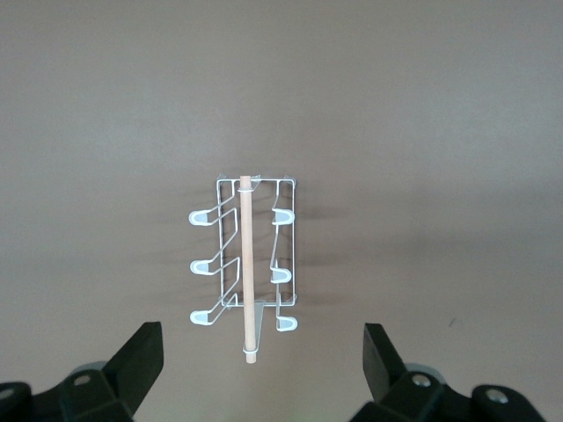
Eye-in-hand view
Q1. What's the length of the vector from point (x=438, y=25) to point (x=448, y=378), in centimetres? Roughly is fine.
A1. 64 cm.

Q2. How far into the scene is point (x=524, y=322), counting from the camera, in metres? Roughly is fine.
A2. 0.64 m.

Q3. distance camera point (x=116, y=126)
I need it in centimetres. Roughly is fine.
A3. 58 cm.

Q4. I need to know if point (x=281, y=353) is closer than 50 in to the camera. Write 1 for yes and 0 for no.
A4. 1

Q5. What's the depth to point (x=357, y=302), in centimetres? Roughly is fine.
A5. 63 cm.

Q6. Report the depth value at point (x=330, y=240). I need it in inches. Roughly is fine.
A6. 24 in.

